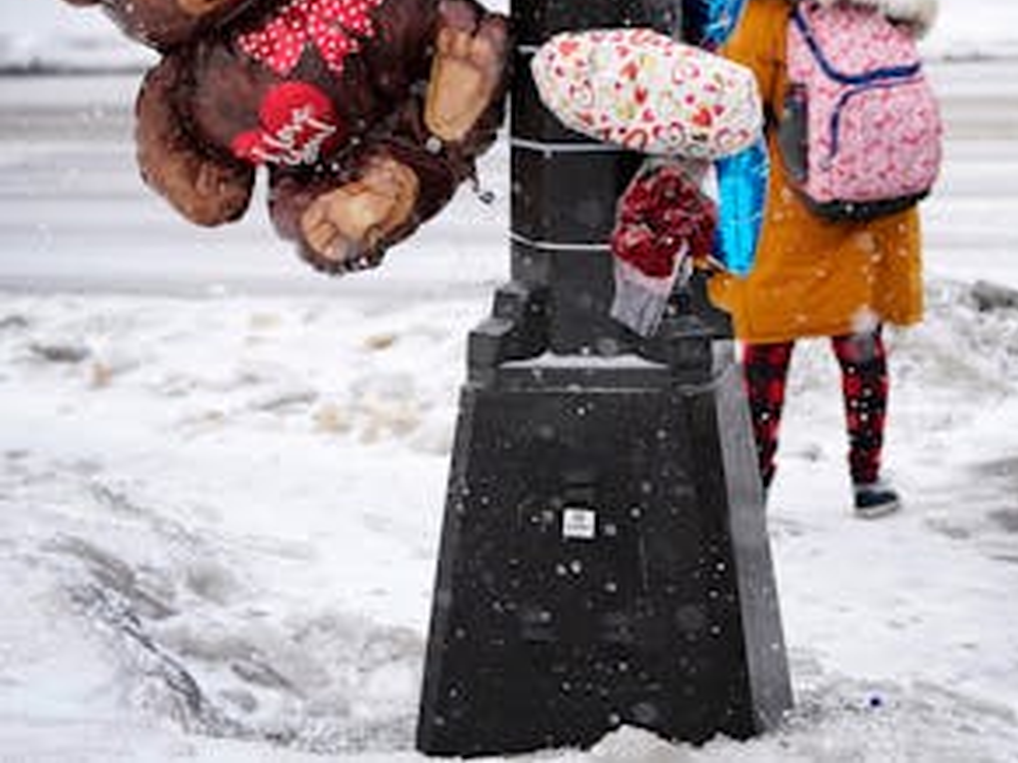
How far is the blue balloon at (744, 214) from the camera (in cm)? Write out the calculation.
Endpoints: (743, 149), (742, 276)
Real size ≈ 23.6 cm
Apparent size = √((743 - 742)² + (276 - 149)²) = 127 px
Focal length ≈ 5450 px
Distance = focal length × real size / apparent size = 5450 × 23.6 / 127 = 1012.8 cm
